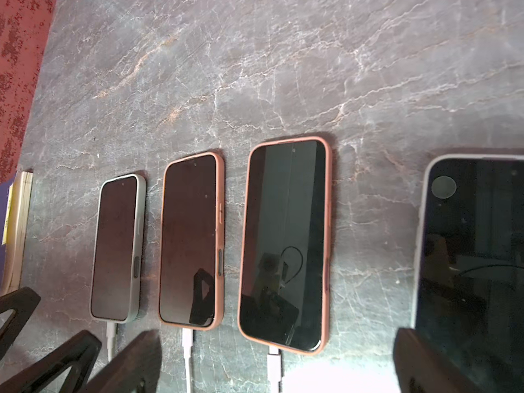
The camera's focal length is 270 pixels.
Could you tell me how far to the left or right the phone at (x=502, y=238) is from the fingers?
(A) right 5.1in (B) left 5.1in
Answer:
A
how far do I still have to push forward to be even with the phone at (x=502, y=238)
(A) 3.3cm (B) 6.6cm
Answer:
B
